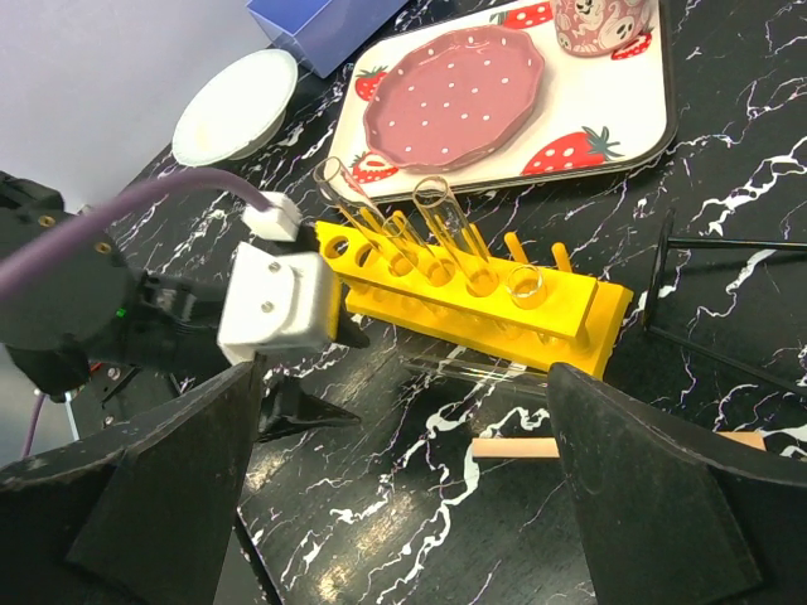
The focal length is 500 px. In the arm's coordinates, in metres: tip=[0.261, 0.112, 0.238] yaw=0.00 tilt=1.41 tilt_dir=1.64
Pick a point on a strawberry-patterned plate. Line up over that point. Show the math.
Strawberry-patterned plate: pixel (600, 119)
Spot straight below the gripper: (538, 493)
Error right in the image ~ 0.100 m
Error up in the image ~ 0.310 m
Image right, in the arm's axes = (cos(yaw), sin(yaw)) = (cos(0.00), sin(0.00)) = (1.000, 0.000)
Image up, in the arm's axes = (-sin(yaw), cos(yaw)) = (0.000, 1.000)
Move = error right * image right + error up * image up = 0.100 * (1.000, 0.000) + 0.310 * (0.000, 1.000) = (0.100, 0.310) m
Goal = tip + move = (0.261, 0.112) + (0.100, 0.310) = (0.361, 0.422) m
Length of the move = sqrt(0.100**2 + 0.310**2) = 0.326 m
Lined up before moving (within 0.02 m)? 0.326 >= 0.02, so no
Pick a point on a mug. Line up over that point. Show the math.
Mug: pixel (593, 28)
Spot straight below the gripper: (538, 493)
Error right in the image ~ 0.111 m
Error up in the image ~ 0.388 m
Image right, in the arm's axes = (cos(yaw), sin(yaw)) = (cos(0.00), sin(0.00)) = (1.000, 0.000)
Image up, in the arm's axes = (-sin(yaw), cos(yaw)) = (0.000, 1.000)
Move = error right * image right + error up * image up = 0.111 * (1.000, 0.000) + 0.388 * (0.000, 1.000) = (0.111, 0.388) m
Goal = tip + move = (0.261, 0.112) + (0.111, 0.388) = (0.372, 0.500) m
Length of the move = sqrt(0.111**2 + 0.388**2) = 0.404 m
Lined up before moving (within 0.02 m)? 0.404 >= 0.02, so no
